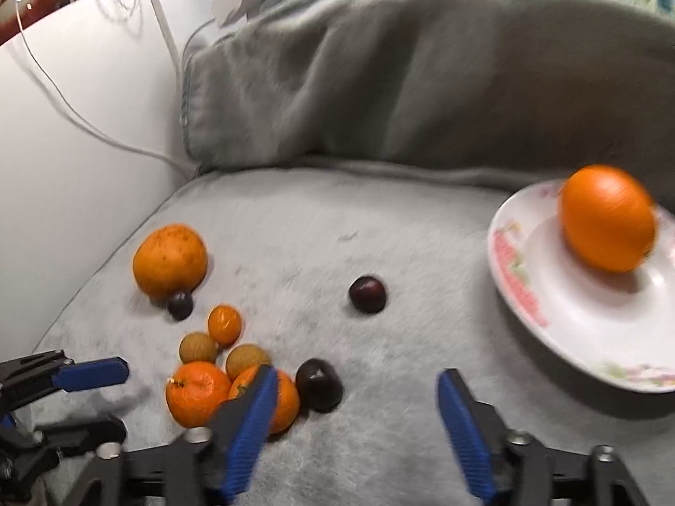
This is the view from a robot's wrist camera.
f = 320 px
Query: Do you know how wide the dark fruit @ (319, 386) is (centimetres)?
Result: 2.2 cm
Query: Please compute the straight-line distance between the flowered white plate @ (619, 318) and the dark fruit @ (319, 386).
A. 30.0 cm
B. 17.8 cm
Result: B
